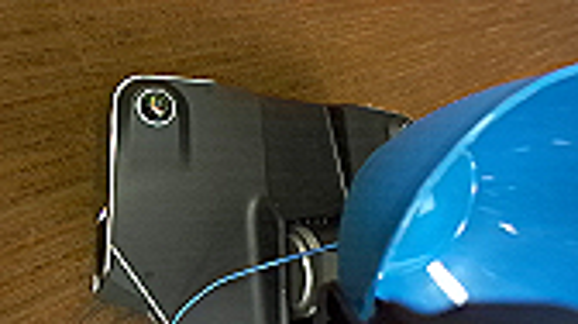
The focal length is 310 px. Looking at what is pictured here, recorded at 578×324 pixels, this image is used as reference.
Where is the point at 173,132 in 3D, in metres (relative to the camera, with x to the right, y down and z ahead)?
(-0.174, -0.044, 0.473)

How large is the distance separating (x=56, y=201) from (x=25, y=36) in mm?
355

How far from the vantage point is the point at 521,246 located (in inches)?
7.09

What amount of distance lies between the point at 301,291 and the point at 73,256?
49.5cm

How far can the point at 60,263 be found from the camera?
621mm

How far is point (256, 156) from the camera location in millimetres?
520

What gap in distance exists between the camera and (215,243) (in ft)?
1.485

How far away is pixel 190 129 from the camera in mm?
486

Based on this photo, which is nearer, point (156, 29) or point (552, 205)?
point (552, 205)

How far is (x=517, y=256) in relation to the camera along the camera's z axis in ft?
0.589

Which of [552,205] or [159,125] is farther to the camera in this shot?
[159,125]

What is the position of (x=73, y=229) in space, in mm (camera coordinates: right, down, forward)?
(-435, 136, 630)

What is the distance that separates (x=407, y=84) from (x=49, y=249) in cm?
106.0

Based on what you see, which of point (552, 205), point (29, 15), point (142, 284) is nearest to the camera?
point (552, 205)

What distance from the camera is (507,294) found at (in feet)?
0.586

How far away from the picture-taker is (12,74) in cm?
63.1

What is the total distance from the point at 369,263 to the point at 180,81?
0.426m
